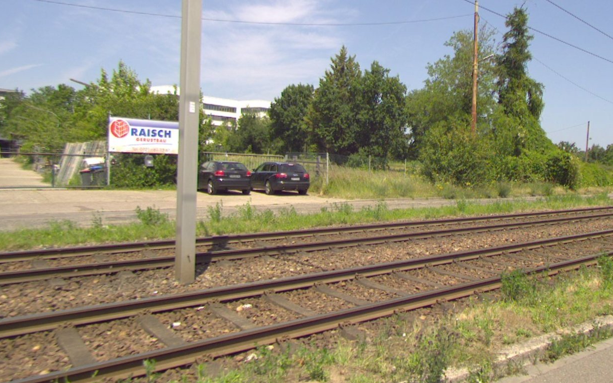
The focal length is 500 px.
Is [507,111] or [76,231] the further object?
[507,111]

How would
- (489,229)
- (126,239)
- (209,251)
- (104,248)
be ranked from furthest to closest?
(489,229) > (126,239) > (104,248) > (209,251)

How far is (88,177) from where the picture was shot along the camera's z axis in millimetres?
25728

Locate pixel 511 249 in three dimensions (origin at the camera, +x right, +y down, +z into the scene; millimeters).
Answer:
(3910, 1073, 9136)

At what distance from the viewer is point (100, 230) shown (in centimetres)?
984

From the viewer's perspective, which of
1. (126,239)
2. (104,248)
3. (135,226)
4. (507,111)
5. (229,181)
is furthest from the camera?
(507,111)

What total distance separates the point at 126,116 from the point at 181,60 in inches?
874

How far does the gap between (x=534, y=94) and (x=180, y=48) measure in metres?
47.4

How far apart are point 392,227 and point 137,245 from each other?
232 inches

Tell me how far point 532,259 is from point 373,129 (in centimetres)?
6018

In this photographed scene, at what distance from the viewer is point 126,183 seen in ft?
77.2

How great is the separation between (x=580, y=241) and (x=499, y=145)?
2064 cm

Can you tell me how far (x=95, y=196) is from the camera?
1890cm

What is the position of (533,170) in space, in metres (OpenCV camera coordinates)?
(15.59, -1.34, 32.49)

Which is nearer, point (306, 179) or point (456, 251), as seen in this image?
point (456, 251)

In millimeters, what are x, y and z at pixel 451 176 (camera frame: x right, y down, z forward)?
(8117, -791, 27047)

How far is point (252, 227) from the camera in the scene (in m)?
11.2

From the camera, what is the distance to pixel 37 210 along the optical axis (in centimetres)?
1503

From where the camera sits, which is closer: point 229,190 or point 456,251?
point 456,251

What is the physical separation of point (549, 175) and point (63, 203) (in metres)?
30.1

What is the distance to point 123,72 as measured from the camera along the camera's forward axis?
3652 centimetres

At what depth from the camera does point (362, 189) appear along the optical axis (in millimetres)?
22883

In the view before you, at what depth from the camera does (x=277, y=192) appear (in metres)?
24.1
